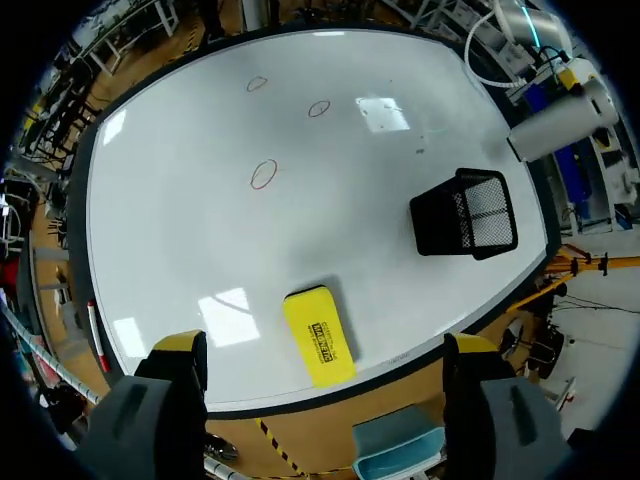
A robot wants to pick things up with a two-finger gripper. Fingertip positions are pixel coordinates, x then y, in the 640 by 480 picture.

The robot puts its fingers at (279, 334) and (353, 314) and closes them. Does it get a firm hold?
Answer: Yes

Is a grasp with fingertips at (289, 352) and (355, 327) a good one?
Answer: Yes

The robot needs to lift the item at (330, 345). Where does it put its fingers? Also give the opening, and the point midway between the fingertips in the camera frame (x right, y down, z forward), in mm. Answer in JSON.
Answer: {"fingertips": [[289, 345], [350, 325]], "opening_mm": 70, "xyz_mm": [-5, 99, 214]}

